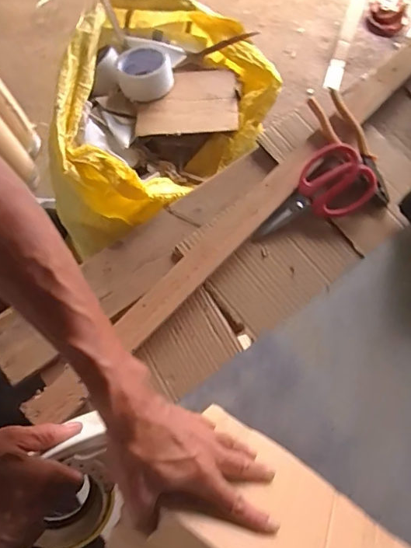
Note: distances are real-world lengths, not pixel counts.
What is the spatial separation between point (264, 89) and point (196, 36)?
0.190 meters

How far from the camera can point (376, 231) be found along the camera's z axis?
63.9 centimetres

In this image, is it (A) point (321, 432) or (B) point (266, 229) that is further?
(B) point (266, 229)

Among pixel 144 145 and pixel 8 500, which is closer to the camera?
pixel 8 500

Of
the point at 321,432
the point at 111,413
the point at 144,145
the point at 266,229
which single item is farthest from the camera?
the point at 144,145

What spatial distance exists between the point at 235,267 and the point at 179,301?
0.093 meters

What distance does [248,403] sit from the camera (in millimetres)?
571

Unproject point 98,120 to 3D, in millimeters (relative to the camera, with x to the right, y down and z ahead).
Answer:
(-169, -244, 782)

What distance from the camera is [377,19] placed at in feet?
5.431

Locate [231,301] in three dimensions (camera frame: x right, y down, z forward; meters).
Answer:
(0.035, 0.037, 0.621)

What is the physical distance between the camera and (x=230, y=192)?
690 millimetres

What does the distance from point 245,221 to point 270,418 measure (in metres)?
0.272

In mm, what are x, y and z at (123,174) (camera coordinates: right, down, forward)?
(-113, -138, 679)

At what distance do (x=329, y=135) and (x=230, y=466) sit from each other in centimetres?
48.5

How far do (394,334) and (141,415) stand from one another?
384mm

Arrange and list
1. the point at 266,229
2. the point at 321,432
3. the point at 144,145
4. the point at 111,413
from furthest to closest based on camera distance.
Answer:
the point at 144,145 > the point at 266,229 > the point at 321,432 > the point at 111,413

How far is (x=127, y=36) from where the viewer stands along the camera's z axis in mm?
844

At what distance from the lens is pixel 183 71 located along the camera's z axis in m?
0.841

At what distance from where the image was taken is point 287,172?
2.203 feet

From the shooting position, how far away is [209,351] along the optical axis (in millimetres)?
601

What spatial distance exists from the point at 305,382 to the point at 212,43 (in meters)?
0.622

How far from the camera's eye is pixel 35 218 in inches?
14.83
